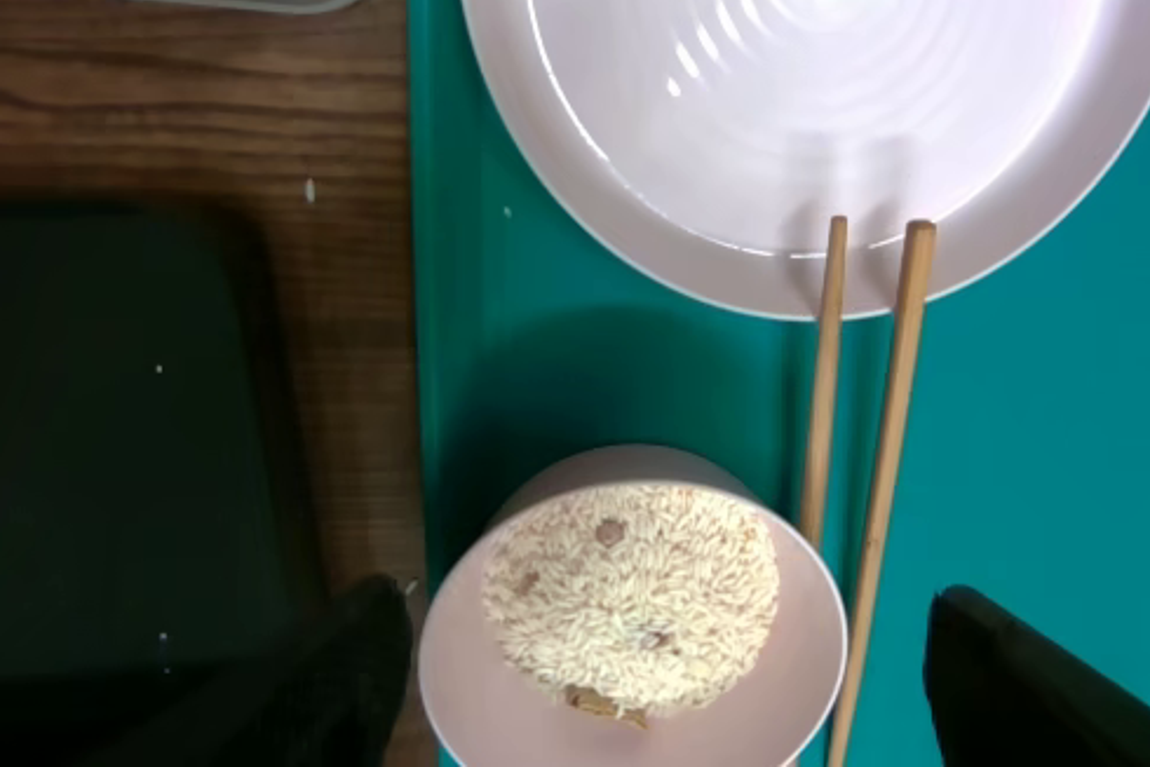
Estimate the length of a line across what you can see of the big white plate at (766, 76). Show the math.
Physical size: about 16.7 cm
Edges: (505, 120), (1139, 120)
Size in the image = 1139 - 505 = 634 px
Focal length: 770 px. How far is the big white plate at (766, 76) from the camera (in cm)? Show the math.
Distance from the camera = focal length * physical size / size in the image = 770 * 16.7 / 634 = 20.3 cm
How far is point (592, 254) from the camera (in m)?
0.22
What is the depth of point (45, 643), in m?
0.24
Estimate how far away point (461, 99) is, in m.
0.20
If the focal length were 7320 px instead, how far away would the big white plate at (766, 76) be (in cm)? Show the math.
Distance from the camera = focal length * physical size / size in the image = 7320 * 16.7 / 634 = 192.8 cm
